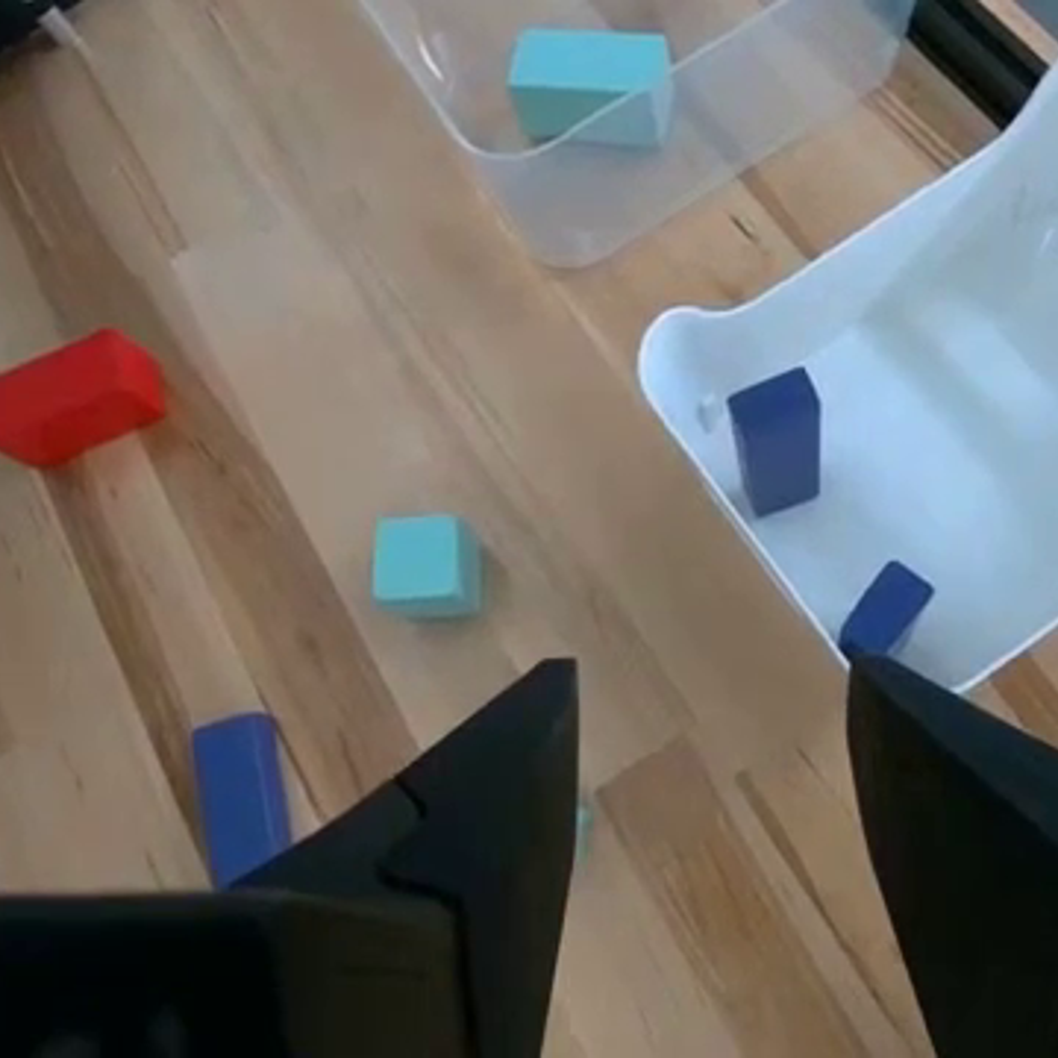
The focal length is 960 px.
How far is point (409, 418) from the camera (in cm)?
37.9
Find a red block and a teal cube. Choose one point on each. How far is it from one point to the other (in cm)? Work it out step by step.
Red block: at (83, 395), depth ≈ 37.1 cm
Teal cube: at (424, 574), depth ≈ 32.8 cm
Offset in the image plane ≈ 16.0 cm
Depth offset = 37.1 - 32.8 = 4.3 cm
Total distance = sqrt(offset in the image plane^2 + depth offset^2) = sqrt(16.0^2 + 4.3^2) = 16.6 cm
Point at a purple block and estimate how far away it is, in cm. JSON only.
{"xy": [777, 407], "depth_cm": 27.4}
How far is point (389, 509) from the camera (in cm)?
36.8
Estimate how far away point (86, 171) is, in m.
0.442
